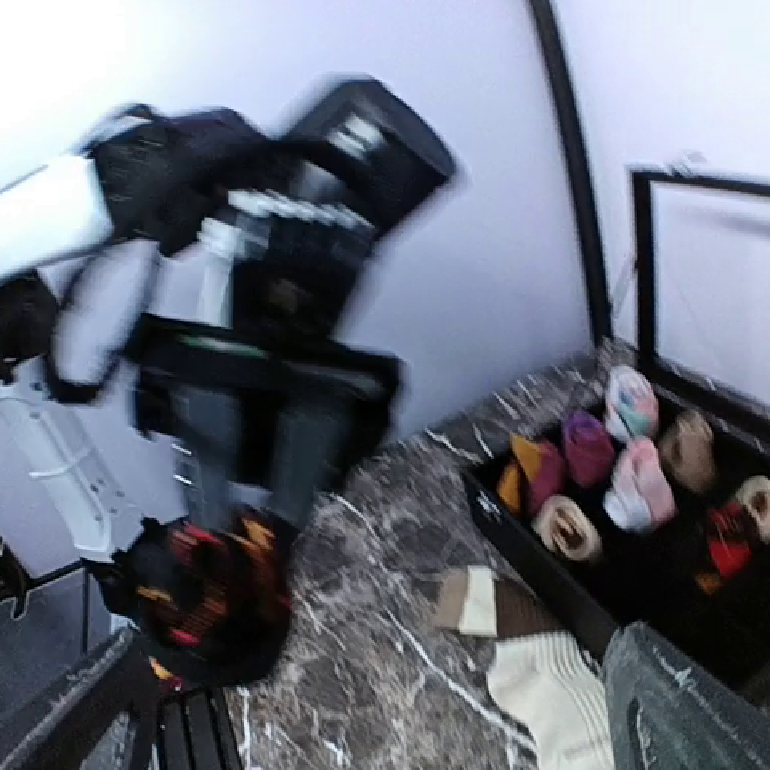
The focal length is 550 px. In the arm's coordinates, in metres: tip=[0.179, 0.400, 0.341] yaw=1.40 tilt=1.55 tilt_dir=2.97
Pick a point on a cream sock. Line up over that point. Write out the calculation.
Cream sock: pixel (543, 682)
Going straight down, the gripper lands: below the image
Error right in the image ≈ 0.057 m
Error up in the image ≈ 0.172 m
Image right, in the arm's axes = (cos(yaw), sin(yaw)) = (cos(1.40), sin(1.40)) = (0.170, 0.985)
Image up, in the arm's axes = (-sin(yaw), cos(yaw)) = (-0.985, 0.170)
Move = error right × image right + error up × image up = 0.057 × (0.170, 0.985) + 0.172 × (-0.985, 0.170) = (-0.160, 0.085) m
Target = tip + move = (0.179, 0.400) + (-0.160, 0.085) = (0.019, 0.485) m
Distance to move = √((-0.160)² + 0.085²) = 0.181 m
Lined up already (within 0.02 m)? 0.181 ≥ 0.02, so no
